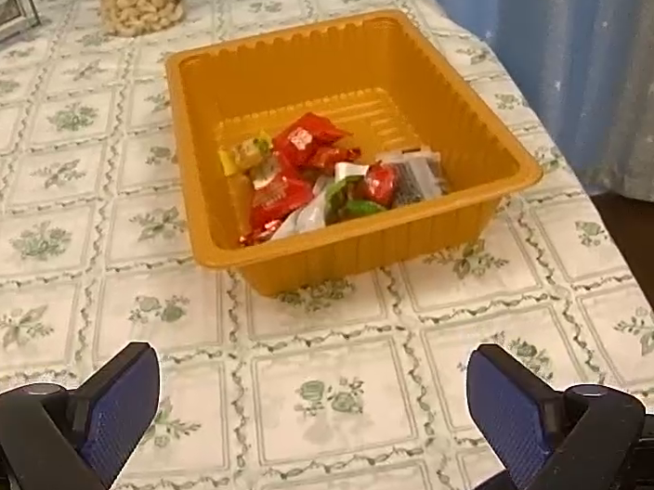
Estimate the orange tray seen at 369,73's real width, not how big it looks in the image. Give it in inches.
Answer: ~8.5 inches.
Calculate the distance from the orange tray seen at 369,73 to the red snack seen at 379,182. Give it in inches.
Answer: ~6.9 inches.
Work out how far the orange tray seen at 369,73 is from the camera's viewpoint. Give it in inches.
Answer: ~24.4 inches.
